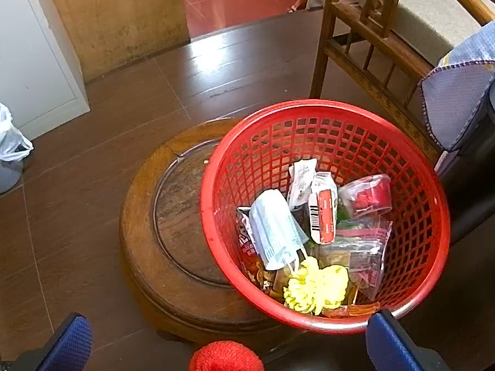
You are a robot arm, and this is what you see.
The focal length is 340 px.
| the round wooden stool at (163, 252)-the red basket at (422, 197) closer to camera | red basket |
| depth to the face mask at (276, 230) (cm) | 28 |
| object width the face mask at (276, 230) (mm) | 42 |
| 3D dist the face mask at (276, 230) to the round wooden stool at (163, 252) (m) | 0.18 |
